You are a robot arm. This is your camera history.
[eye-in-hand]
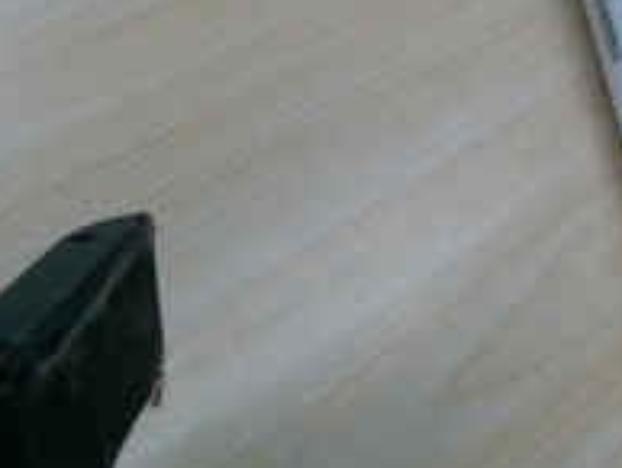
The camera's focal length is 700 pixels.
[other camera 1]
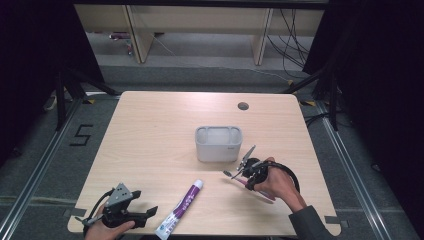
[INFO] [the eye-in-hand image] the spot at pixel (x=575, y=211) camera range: 0.158 m
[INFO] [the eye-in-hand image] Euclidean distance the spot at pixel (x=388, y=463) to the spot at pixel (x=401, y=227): 0.050 m
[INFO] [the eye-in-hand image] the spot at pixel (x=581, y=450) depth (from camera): 0.130 m
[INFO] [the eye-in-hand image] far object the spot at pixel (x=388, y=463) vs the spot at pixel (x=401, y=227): The spot at pixel (x=401, y=227)
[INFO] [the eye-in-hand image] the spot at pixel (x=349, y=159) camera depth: 0.160 m
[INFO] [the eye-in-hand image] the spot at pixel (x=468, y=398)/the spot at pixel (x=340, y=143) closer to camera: The spot at pixel (x=468, y=398)
